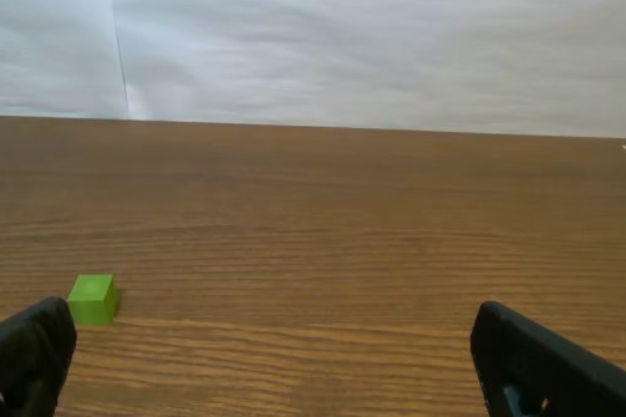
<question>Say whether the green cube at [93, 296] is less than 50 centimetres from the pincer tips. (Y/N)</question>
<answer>Y</answer>
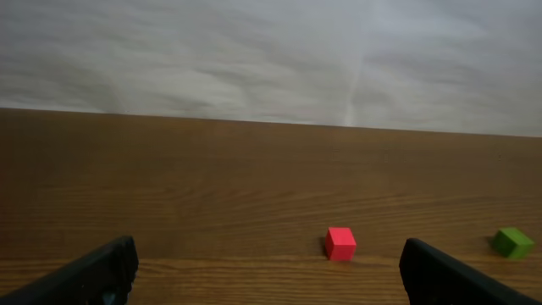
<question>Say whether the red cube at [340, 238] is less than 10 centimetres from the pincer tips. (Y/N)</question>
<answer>N</answer>
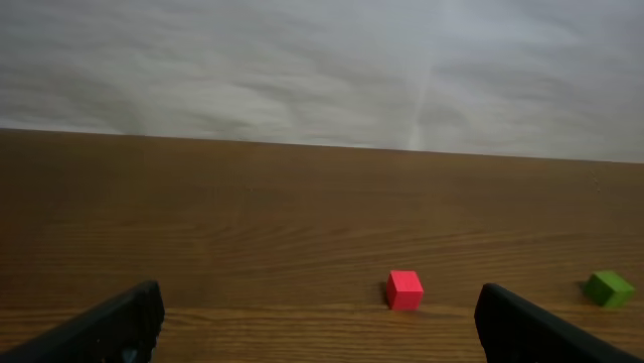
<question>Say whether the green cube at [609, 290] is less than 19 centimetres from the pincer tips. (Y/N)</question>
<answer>N</answer>
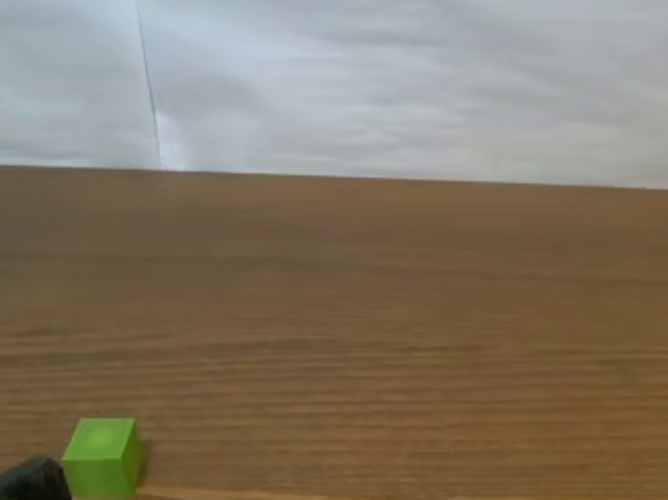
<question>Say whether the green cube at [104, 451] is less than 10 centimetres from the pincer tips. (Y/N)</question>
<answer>N</answer>
